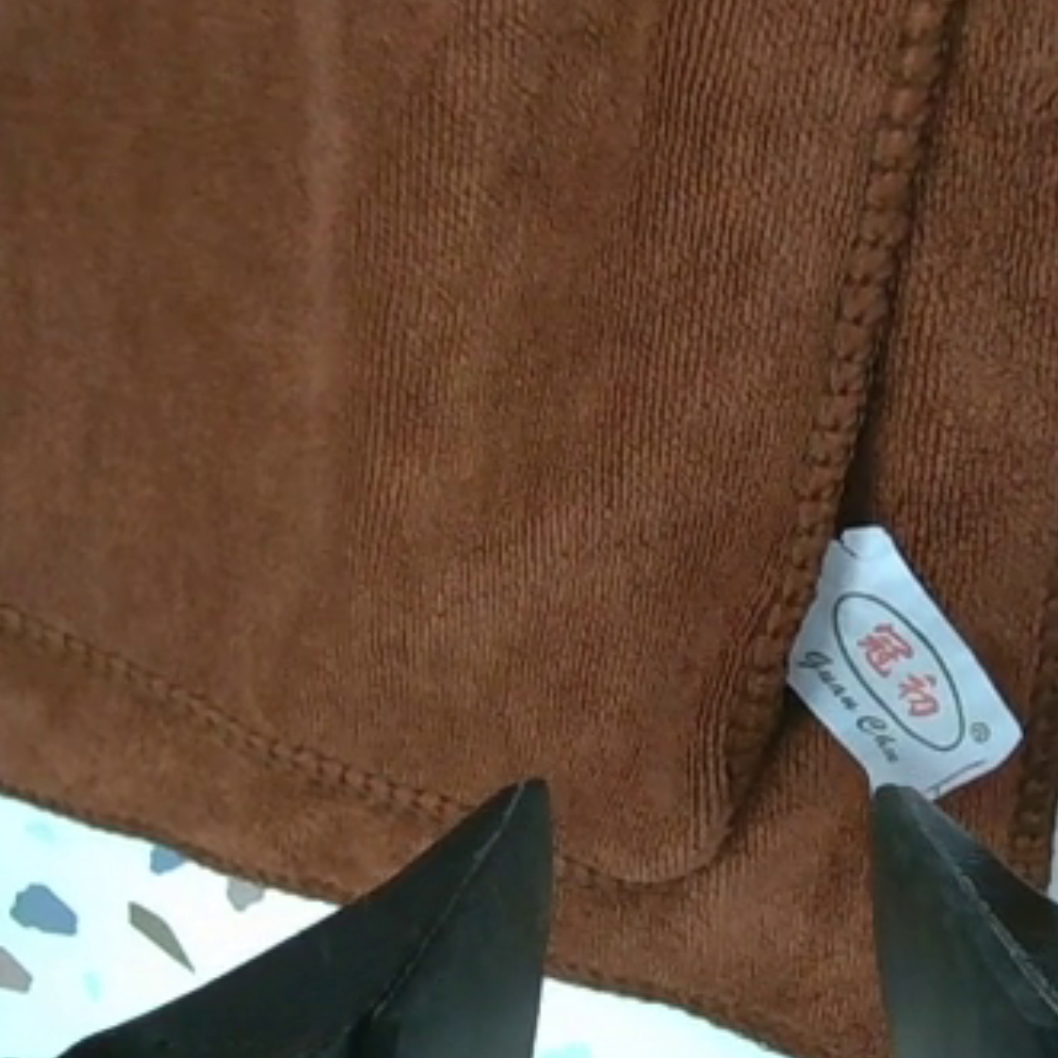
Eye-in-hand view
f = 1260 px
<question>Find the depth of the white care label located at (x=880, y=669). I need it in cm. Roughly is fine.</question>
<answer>17 centimeters, roughly.</answer>
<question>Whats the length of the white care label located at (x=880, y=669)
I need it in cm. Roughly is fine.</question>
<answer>3 centimeters end to end.</answer>
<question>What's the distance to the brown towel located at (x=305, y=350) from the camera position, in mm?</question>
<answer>About 182 millimeters.</answer>
